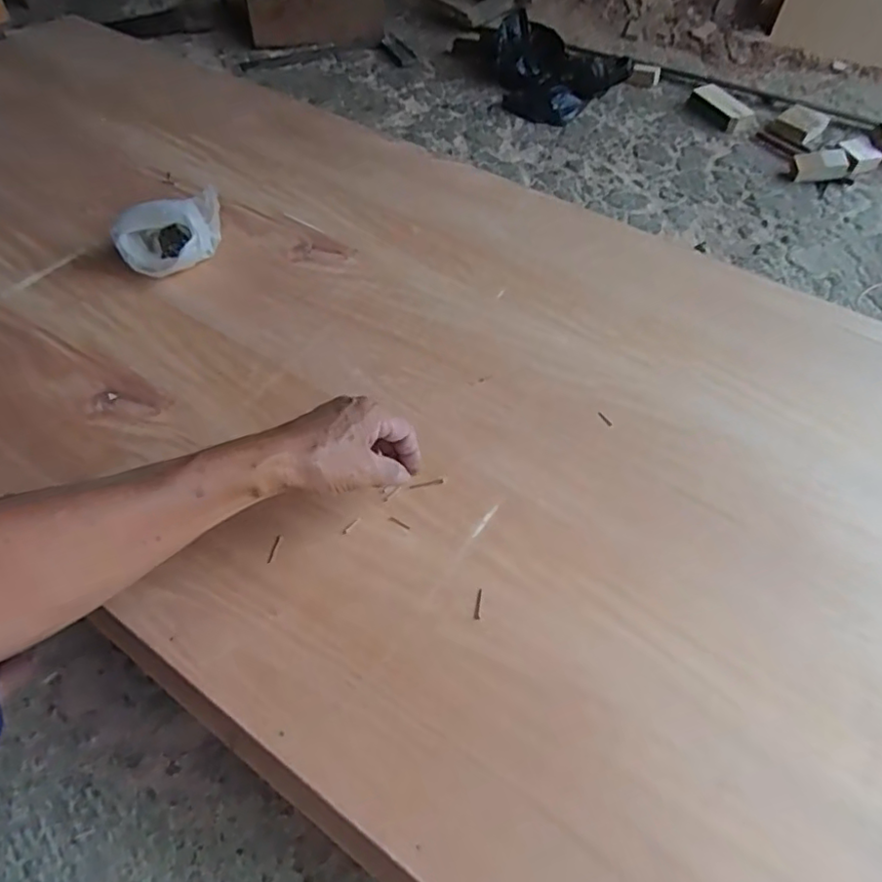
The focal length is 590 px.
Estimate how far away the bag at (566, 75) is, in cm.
120.7
